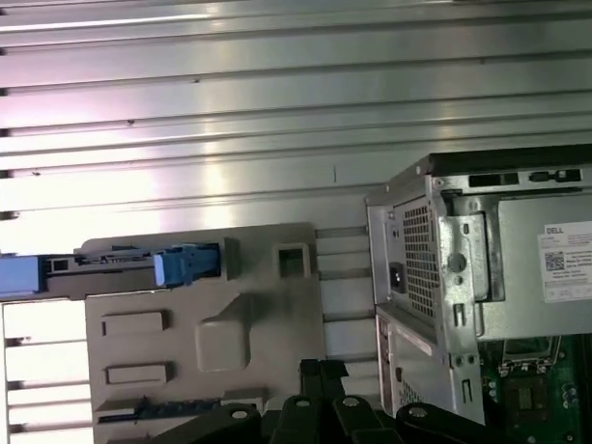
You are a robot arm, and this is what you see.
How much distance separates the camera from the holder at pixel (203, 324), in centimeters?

Approximately 21.6 centimeters.

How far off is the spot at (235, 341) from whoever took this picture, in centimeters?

About 21.4 centimeters.

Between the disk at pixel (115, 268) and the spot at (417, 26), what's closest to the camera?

The disk at pixel (115, 268), by the look of it.

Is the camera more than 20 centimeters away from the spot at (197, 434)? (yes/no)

No.

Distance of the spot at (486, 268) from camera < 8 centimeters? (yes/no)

No.

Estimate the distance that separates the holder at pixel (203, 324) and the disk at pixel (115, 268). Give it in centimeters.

roughly 5.7 centimeters

